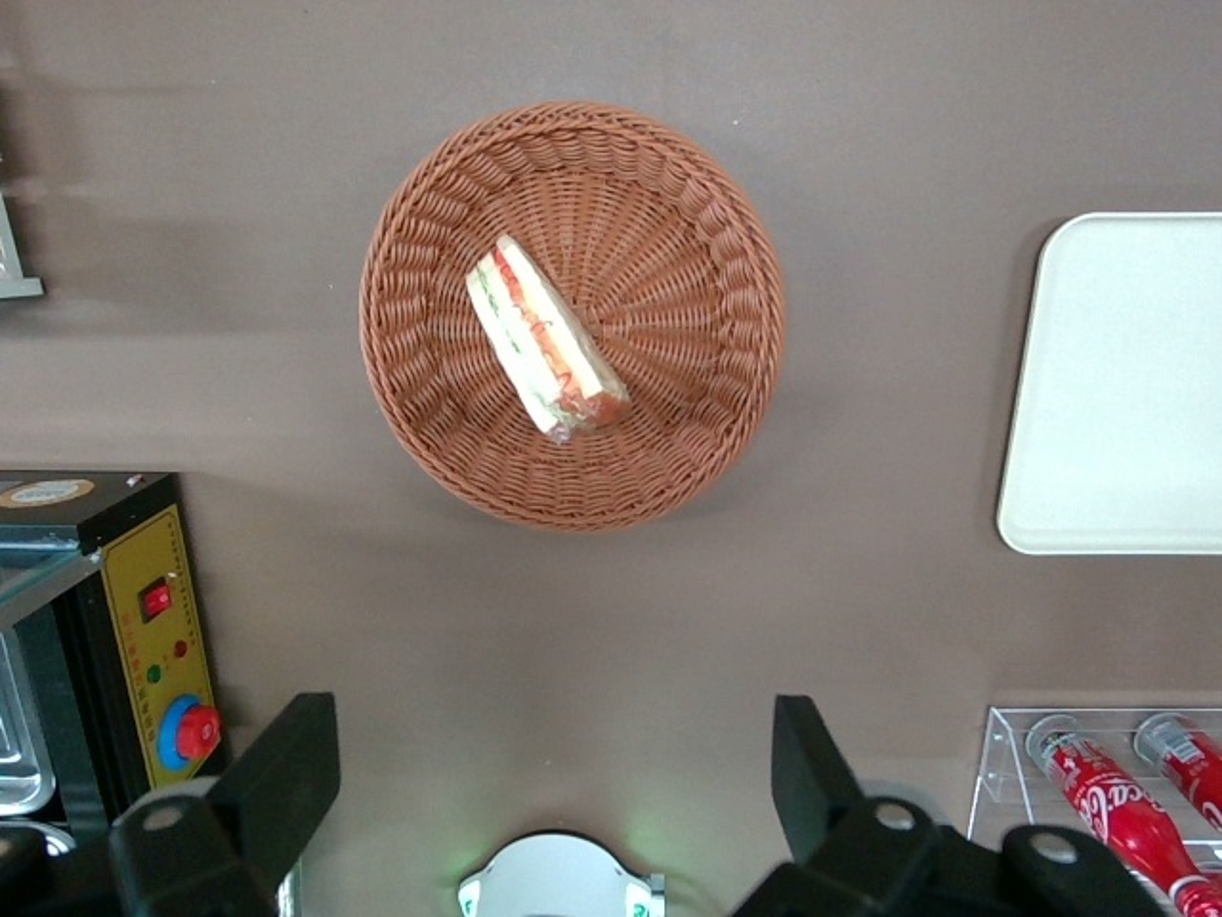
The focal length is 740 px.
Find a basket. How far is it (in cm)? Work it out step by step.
Position in the image: (440, 430)
Edges: (571, 104), (571, 530)
Size in pixels = 530 − 104 = 426 px
Physical size ≈ 29.0 cm
Distance = focal length × physical size ÷ size in pixels = 740 × 29.0 ÷ 426 = 50.4 cm
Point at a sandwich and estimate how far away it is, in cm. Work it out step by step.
Position in the image: (543, 337)
Edges: (502, 366), (574, 315)
Size in pixels = √((574 − 502)² + (366 − 315)²) = 88 px
Physical size ≈ 5.7 cm
Distance = focal length × physical size ÷ size in pixels = 740 × 5.7 ÷ 88 = 47.9 cm
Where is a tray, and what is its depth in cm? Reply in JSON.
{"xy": [1125, 383], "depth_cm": 56.7}
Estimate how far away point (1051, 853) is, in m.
0.093
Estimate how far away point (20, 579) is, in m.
0.461
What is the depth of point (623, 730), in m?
0.672
